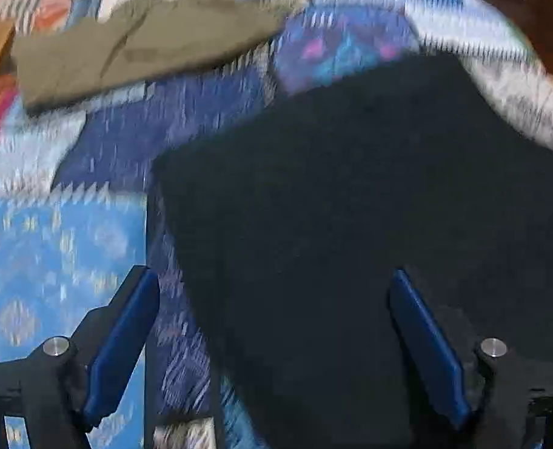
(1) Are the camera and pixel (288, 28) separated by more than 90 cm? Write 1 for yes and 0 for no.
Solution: 0
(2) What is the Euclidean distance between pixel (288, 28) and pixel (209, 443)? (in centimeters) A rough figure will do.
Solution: 40 cm
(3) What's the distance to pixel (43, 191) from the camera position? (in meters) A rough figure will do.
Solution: 0.26 m
